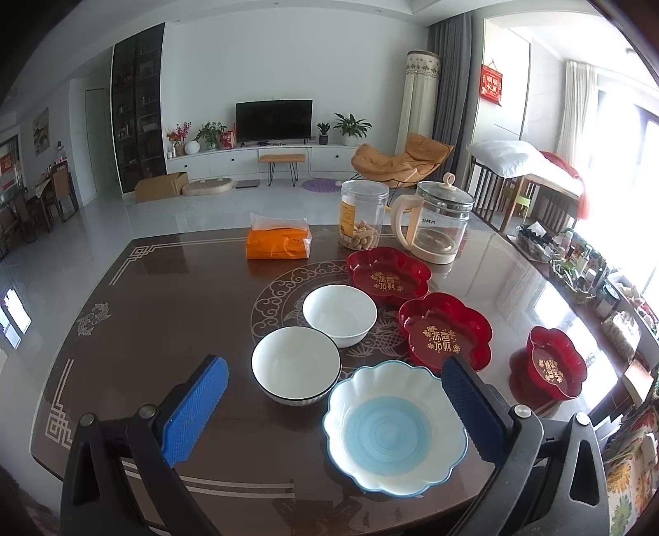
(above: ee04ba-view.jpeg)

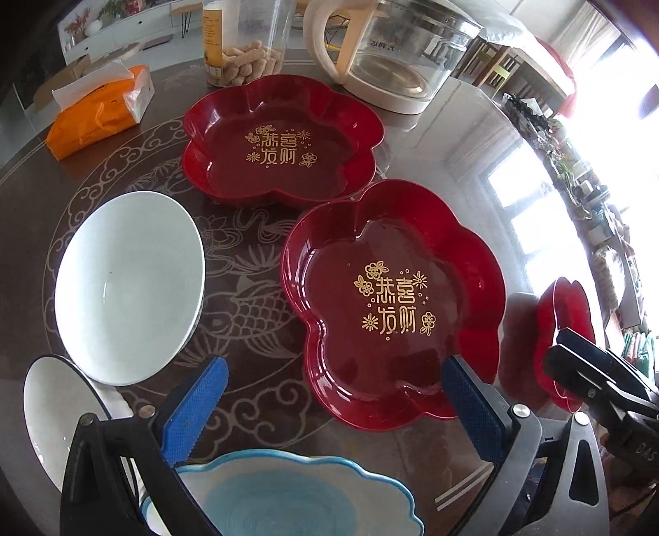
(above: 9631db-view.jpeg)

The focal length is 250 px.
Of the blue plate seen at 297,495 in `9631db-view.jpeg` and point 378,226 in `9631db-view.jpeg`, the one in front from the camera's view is the blue plate seen at 297,495 in `9631db-view.jpeg`.
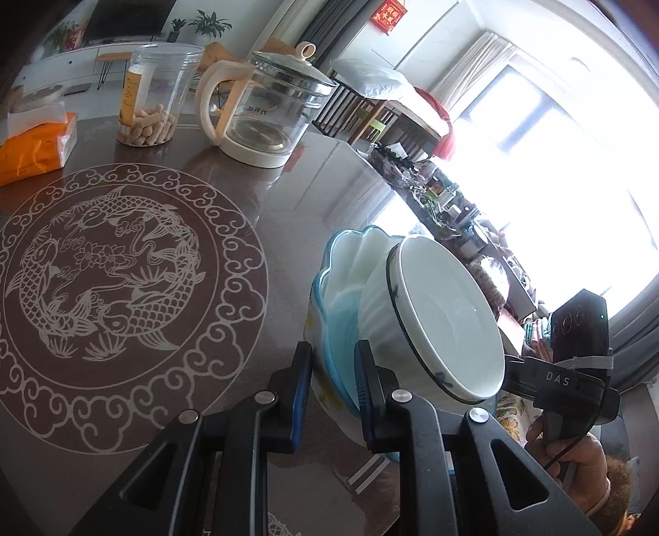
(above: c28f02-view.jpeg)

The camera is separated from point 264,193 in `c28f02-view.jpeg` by 344 millimeters.
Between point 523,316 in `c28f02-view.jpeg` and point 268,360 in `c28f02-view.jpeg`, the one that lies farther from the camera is point 523,316 in `c28f02-view.jpeg`.
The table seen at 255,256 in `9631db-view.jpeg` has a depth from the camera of 180 millimeters.
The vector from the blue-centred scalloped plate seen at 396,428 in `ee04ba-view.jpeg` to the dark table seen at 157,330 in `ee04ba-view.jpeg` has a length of 427 millimeters.
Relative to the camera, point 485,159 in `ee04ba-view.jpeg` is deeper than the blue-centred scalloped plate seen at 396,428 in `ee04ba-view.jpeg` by 1322 millimeters.
